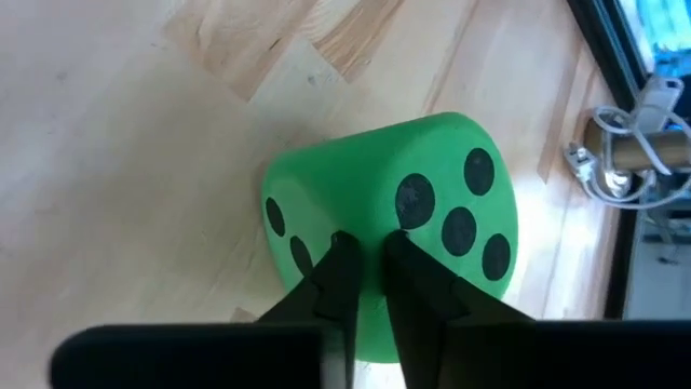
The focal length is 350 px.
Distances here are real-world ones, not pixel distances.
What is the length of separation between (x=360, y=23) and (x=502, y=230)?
4.46 inches

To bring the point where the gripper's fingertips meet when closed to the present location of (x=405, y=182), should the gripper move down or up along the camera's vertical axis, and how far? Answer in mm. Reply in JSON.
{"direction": "up", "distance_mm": 22}

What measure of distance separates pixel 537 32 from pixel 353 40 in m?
0.172

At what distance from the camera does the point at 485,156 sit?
12.2cm

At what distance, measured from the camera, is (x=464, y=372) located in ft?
0.187

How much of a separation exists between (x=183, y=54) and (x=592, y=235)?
34.6 centimetres

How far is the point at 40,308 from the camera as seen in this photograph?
4.01 inches

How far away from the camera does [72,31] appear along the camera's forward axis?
0.106m

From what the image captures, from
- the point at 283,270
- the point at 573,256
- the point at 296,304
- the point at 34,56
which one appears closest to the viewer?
the point at 296,304

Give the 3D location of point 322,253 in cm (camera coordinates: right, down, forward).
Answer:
(-0.7, 1.9, 10.9)

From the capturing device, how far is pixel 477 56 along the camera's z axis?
0.711ft

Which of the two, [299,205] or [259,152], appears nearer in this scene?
[299,205]

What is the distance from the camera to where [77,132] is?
0.349 ft

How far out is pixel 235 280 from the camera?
0.440 ft

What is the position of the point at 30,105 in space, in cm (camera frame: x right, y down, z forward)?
(-9.0, -2.5, 10.0)

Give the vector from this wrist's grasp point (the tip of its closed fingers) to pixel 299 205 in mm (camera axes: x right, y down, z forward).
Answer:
(-25, -14, 5)

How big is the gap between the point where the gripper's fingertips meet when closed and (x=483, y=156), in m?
0.051

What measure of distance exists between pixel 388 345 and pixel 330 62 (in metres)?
0.118

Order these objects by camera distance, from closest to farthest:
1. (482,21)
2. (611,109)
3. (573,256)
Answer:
(482,21)
(573,256)
(611,109)

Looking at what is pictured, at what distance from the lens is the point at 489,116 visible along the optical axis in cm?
22.3

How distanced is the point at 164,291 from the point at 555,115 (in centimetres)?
28.8

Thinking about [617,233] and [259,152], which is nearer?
[259,152]

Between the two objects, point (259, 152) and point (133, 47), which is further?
point (259, 152)

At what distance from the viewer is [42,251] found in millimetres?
102

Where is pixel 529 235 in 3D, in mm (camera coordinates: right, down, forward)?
(133, 30, 251)

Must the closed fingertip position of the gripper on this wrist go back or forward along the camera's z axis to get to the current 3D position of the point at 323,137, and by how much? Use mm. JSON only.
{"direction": "forward", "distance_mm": 46}

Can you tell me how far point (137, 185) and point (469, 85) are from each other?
184 millimetres
